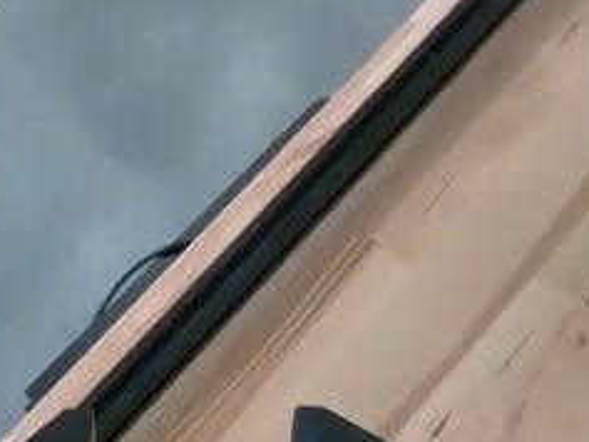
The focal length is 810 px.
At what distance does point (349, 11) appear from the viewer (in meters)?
1.743

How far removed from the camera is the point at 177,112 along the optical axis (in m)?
1.644

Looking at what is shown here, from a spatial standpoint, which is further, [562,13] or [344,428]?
[562,13]

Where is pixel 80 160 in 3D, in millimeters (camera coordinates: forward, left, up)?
(1601, 431, 125)

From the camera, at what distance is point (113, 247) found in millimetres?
1487

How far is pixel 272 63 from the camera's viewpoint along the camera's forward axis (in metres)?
1.687

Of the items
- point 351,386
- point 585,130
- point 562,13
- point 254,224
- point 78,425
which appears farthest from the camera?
point 562,13

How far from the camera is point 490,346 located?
1.270 feet

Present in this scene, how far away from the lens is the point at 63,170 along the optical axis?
1.593 m

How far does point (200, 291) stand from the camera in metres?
0.395

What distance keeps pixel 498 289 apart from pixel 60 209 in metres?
1.267

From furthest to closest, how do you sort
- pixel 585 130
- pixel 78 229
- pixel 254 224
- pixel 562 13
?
pixel 78 229
pixel 562 13
pixel 585 130
pixel 254 224

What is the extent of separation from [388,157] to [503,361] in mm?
123

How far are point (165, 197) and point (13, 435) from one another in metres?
1.182

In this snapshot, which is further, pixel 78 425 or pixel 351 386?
pixel 351 386

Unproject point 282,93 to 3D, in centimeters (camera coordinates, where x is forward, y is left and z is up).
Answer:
(164.6, 3.2, 24.9)

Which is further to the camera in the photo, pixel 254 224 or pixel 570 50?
pixel 570 50

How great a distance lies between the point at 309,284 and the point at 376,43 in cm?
133.7

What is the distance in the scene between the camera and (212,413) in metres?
0.378

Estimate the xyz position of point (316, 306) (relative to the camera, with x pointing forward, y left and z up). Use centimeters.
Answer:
(40.4, -1.0, -4.2)

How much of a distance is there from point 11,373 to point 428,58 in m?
1.131

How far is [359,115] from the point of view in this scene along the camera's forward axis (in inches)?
17.44

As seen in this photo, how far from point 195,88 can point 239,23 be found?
18.5 centimetres
